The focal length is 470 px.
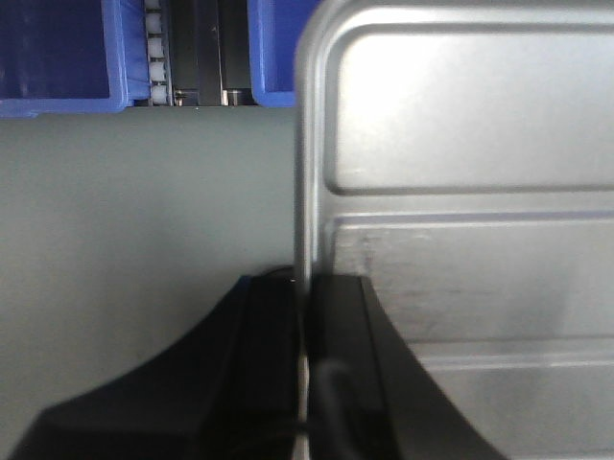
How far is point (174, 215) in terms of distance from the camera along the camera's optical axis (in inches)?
36.04

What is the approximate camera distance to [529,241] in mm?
128

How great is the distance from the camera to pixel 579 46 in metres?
0.11

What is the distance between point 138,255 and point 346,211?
0.88 metres

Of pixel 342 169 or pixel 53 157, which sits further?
pixel 53 157

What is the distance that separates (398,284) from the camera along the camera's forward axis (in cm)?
12.9

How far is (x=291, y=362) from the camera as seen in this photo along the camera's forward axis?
0.08 m

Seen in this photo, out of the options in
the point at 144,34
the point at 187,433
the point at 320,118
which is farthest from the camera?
the point at 144,34

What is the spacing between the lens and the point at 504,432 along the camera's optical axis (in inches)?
5.82

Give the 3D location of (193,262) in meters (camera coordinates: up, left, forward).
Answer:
(-0.106, 0.204, 0.931)

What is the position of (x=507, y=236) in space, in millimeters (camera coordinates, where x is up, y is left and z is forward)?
(-7, -56, 127)

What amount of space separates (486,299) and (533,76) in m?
0.06

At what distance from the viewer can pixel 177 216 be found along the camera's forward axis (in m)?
0.92

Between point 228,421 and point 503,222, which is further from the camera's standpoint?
point 503,222

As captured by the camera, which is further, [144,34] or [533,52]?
[144,34]

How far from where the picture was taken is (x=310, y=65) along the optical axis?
0.11 metres

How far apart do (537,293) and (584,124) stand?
0.05 meters

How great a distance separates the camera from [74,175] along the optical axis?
92.6cm

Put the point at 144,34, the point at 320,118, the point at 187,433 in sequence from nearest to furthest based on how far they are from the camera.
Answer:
the point at 187,433 < the point at 320,118 < the point at 144,34

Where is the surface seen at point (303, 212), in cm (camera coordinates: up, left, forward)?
(-0.1, -0.2, 11.6)

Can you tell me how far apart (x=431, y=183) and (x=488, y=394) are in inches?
2.75

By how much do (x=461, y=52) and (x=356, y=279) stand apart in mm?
59
